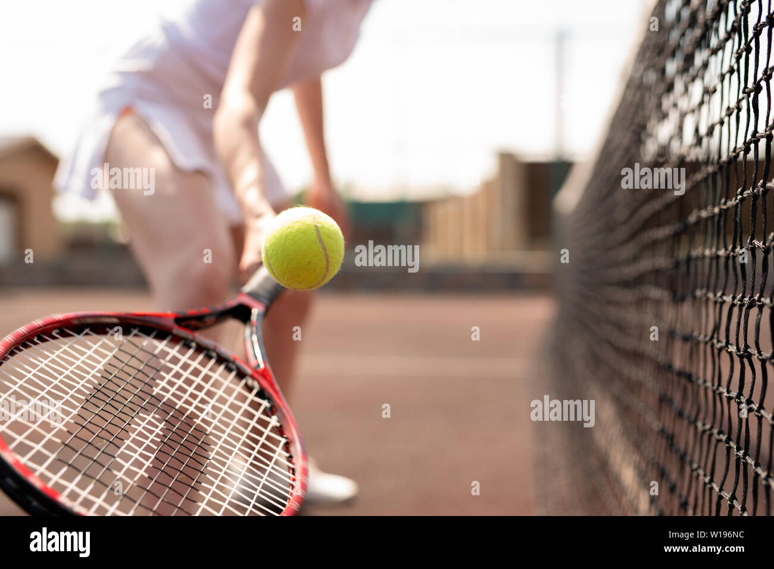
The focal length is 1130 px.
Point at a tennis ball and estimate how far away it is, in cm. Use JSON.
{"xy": [302, 249], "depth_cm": 91.1}
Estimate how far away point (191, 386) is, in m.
0.95
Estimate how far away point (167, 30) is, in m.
1.10
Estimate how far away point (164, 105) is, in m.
1.09
